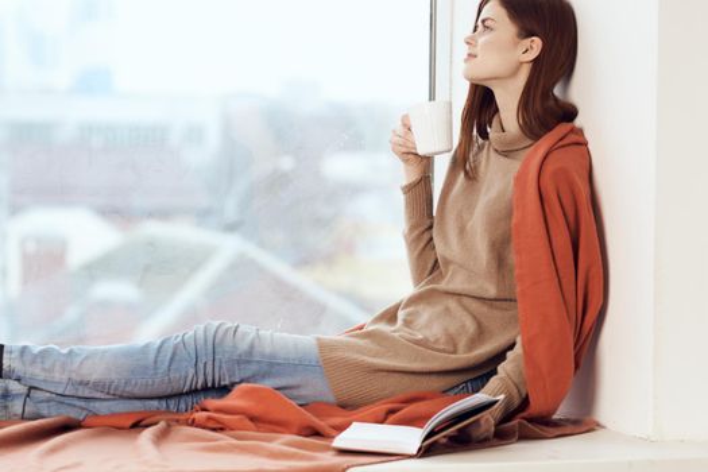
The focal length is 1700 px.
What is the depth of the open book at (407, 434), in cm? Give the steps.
Edge pixels: (332, 440), (503, 400)
True span ≈ 29.9 cm
Apparent span = sqrt((503 - 332)^2 + (440 - 400)^2) = 176 px
Depth = focal length * true span / apparent span = 1700 * 29.9 / 176 = 288.8 cm
